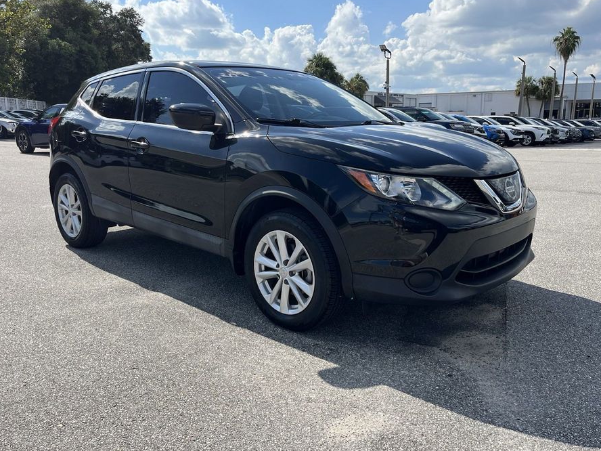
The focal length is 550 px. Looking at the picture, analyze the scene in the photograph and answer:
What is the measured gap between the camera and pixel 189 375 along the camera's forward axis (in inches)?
118

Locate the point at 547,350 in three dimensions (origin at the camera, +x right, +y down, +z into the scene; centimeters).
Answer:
(146, 74, 331)

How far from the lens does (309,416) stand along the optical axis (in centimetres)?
263

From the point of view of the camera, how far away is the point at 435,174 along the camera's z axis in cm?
308

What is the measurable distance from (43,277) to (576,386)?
13.1 feet

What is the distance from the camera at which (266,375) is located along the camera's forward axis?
301cm

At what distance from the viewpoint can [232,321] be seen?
373cm

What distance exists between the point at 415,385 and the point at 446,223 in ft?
2.85

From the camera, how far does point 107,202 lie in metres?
4.89

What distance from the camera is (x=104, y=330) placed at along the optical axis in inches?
141

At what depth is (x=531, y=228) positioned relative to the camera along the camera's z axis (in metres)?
3.72

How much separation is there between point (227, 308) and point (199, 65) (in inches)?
73.8

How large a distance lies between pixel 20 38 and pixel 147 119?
4258 centimetres

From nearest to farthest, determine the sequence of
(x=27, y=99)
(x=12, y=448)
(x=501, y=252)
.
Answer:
(x=12, y=448) → (x=501, y=252) → (x=27, y=99)

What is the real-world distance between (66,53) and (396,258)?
143 feet

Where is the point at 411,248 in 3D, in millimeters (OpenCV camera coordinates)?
(603, 126, 3005)

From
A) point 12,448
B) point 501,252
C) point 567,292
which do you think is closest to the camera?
point 12,448

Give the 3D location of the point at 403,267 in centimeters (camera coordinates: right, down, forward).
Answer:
(56, 23, 305)

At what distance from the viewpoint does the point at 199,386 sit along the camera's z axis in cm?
288

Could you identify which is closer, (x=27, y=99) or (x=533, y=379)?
(x=533, y=379)

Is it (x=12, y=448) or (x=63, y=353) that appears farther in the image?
(x=63, y=353)

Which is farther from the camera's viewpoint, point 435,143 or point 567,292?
point 567,292

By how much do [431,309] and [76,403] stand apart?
2.41 m
